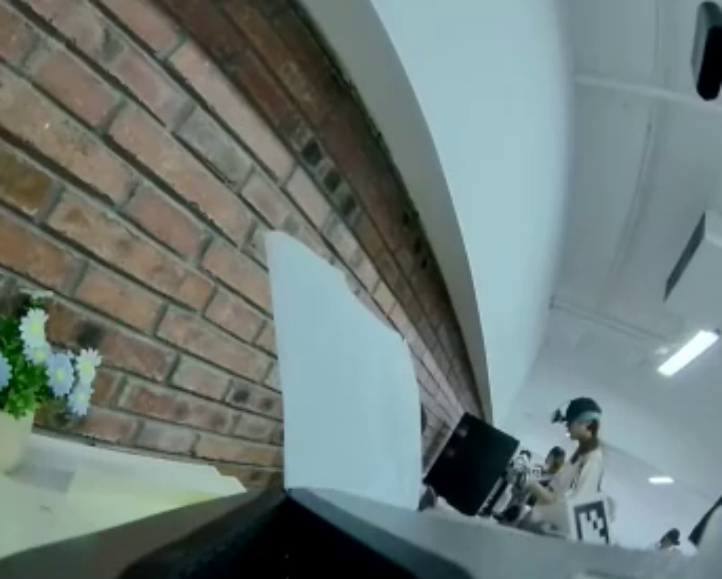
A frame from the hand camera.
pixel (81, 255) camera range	26.5 centimetres.
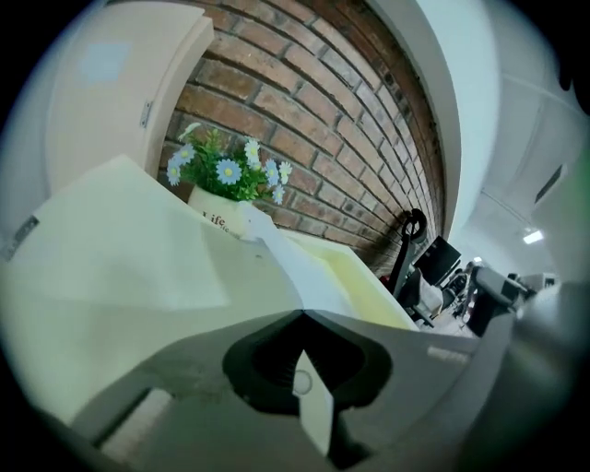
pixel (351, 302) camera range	27.6 centimetres.
